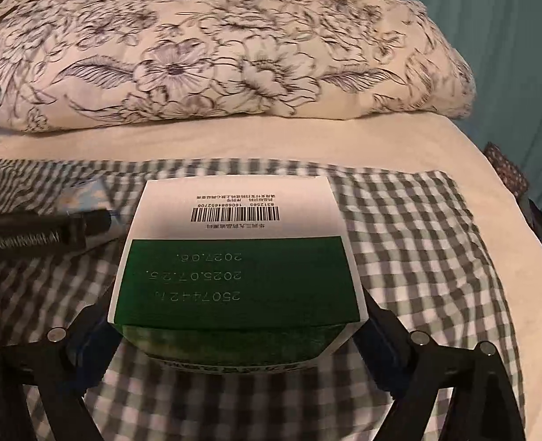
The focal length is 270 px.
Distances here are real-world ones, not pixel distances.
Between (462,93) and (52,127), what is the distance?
694mm

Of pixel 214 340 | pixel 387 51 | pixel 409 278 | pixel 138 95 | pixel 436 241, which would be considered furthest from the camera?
pixel 387 51

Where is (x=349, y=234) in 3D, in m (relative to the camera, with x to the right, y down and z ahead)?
(0.060, 0.011, 0.204)

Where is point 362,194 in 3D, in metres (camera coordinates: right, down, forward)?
(0.083, -0.022, 0.236)

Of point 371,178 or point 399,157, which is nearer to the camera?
point 371,178

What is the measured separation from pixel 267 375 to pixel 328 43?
37.1 cm

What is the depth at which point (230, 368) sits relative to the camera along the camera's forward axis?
0.370 feet

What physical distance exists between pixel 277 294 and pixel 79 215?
0.140m

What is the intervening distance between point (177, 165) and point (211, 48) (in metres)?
0.163

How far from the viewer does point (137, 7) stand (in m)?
0.277

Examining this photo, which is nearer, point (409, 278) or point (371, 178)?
point (409, 278)

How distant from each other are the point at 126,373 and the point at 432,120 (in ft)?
1.701

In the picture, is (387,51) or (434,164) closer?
(434,164)

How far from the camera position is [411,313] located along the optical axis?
0.529 feet

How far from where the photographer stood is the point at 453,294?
165 mm

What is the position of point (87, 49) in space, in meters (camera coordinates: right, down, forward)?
(-0.243, -0.230, 0.253)

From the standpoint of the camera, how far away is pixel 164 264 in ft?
0.308

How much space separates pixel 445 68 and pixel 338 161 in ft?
0.996

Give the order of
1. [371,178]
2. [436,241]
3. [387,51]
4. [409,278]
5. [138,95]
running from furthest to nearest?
[387,51] → [138,95] → [371,178] → [436,241] → [409,278]

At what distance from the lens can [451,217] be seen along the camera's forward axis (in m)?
0.214

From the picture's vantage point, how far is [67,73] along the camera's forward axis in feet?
0.834

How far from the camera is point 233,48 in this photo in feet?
0.933

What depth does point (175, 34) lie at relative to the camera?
0.279 m
